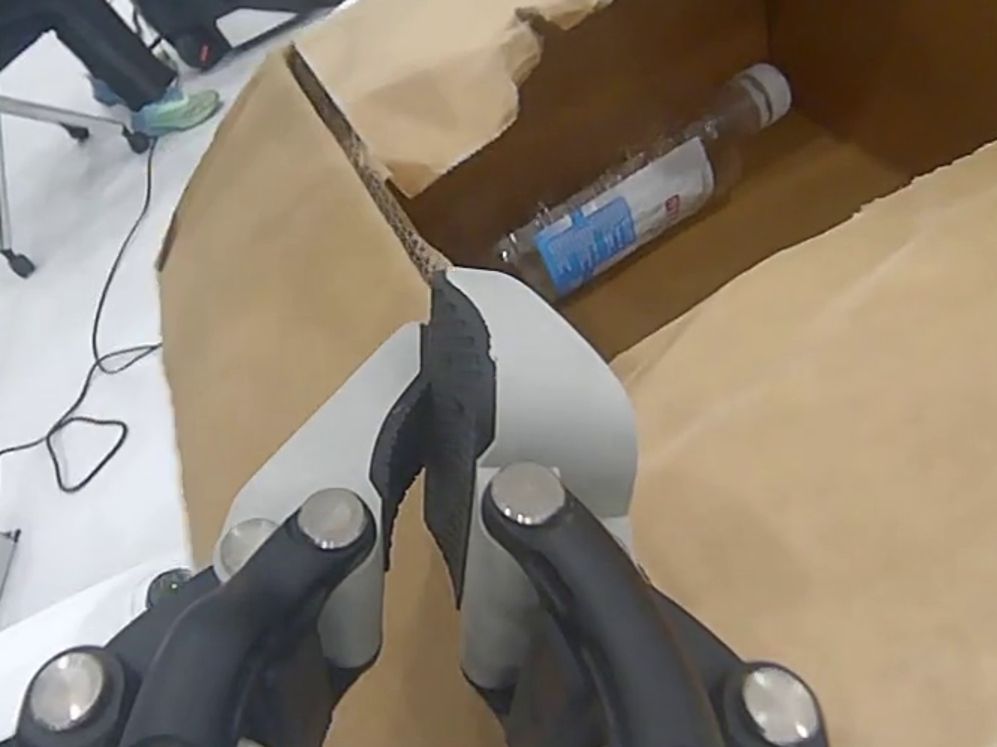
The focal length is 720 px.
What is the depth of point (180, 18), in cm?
208.2
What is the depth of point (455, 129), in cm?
22.1
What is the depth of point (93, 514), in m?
1.24
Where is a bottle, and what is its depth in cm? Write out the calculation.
Pixel: (571, 243)
Edge pixels: (632, 157), (678, 223)
Size in the image = √((678 - 632)² + (223 - 157)²) = 80 px
Actual size ≈ 4.0 cm
Distance = focal length × actual size / size in the image = 720 × 4.0 / 80 = 36.0 cm
